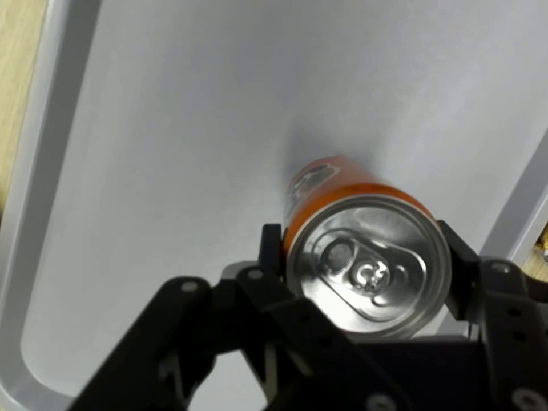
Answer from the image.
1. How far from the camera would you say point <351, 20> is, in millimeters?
Roughly 230 mm.
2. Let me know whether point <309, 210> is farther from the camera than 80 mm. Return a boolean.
true
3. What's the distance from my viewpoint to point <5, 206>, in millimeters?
Depth: 244 mm.
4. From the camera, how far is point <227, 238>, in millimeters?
It's about 267 mm away.
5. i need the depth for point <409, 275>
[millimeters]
Looks like 141 mm.
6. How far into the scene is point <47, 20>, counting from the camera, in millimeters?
Approximately 215 mm.
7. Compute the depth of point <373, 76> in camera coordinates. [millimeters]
Maybe 239 mm.
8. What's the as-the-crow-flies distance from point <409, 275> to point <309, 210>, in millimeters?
Roughly 40 mm in a straight line.
